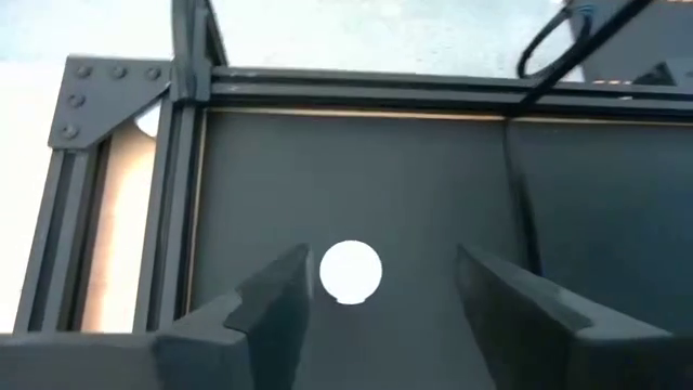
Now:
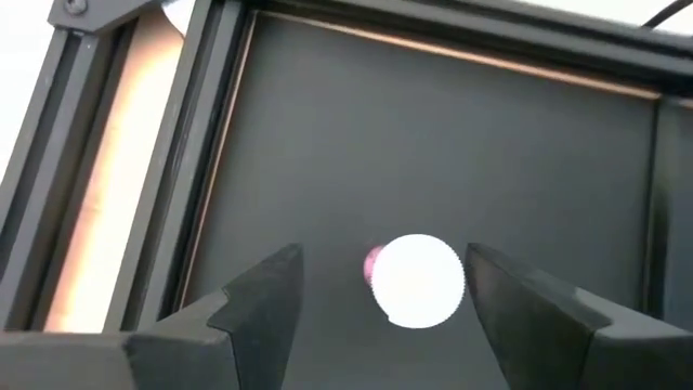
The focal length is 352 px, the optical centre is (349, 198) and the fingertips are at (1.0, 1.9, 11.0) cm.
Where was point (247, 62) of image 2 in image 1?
[206, 148]
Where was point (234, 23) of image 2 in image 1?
[192, 121]
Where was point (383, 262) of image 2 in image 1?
[326, 263]
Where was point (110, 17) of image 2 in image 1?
[97, 135]
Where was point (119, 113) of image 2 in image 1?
[113, 204]
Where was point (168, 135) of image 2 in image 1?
[156, 211]
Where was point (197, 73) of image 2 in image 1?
[170, 162]
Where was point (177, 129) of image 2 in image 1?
[161, 206]
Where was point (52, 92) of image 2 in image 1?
[58, 198]
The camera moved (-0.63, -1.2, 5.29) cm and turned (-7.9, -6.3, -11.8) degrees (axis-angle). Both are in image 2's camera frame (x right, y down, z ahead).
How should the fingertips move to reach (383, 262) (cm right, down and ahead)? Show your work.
In image 1: (326, 263)
Lens distortion: small
With the camera's turn undone = (326, 263) rotated by (7.9, 6.3, 11.8) degrees = (357, 212)
Shift in y = 212 - 262 = -50 px
Pixels from centre = 212 - 198 = 14 px
Depth = (focal length * move down - pixels from centre * move ahead) / shift = (352 * (-1.2) - 14 * 5.29) / (-50) = (-422.4 - 74.06) / (-50) = -496.46 / (-50) = 9.9 cm
Right of the camera = (x - centre x) * depth / focal length = (383 - 349) * 9.9 / 352 = 1.0 cm
Down from the camera = (y - centre y) * depth / focal length = (262 - 198) * 9.9 / 352 = 1.8 cm
Offset = (right, down, depth) - fingertips = (1.0, 1.8, 9.9) - (1.0, 1.9, 11.0) = (0.0, -0.1, -1.1) cm
Between the fingers? yes
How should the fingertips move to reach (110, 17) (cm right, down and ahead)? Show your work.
In image 1: (97, 135)
Lens distortion: small
With the camera's turn undone = (97, 135) rotated by (7.9, 6.3, 11.8) degrees = (164, 44)
Shift in x = 164 - 110 = 54 px
Pixels from centre = 164 - 349 = -185 px
Depth = (focal length * move right - pixels from centre * move ahead) / shift = (352 * (-0.63) - (-185) * 5.29) / 54 = (-221.76 - (-978.65)) / 54 = 756.89 / 54 = 14.0 cm
Right of the camera = (x - centre x) * depth / focal length = (110 - 349) * 14.0 / 352 = -9.5 cm
Down from the camera = (y - centre y) * depth / focal length = (17 - 198) * 14.0 / 352 = -7.2 cm
Offset = (right, down, depth) - fingertips = (-9.5, -7.2, 14.0) - (1.0, 1.9, 11.0) = (-10.5, -9.1, 3.0) cm
Between the fingers? no
